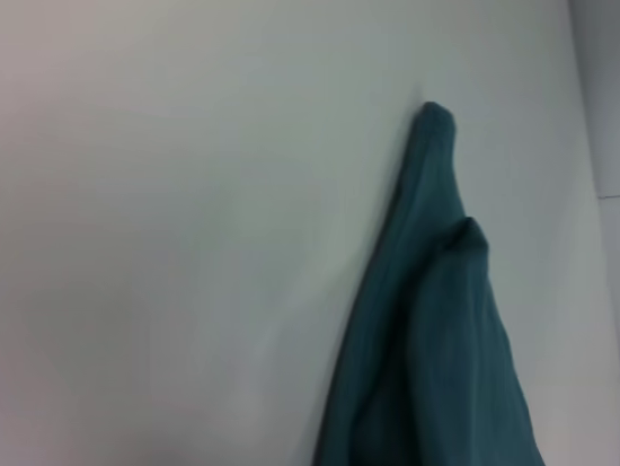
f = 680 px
Prompt: Identify the one closer to the camera: the point at x=269, y=439 or the point at x=105, y=233.
Response: point at x=105, y=233

Prompt: Identify the one closer to the camera: the point at x=572, y=177 or the point at x=211, y=102.
Response: point at x=211, y=102

Prompt: Find the real distance, not the image one, between the point at x=211, y=102 and the point at x=214, y=194. In centimetres, please.
Response: 2.4

Prompt: The point at x=178, y=9 is how far from the camera? In centimetres, please.
Response: 16.7

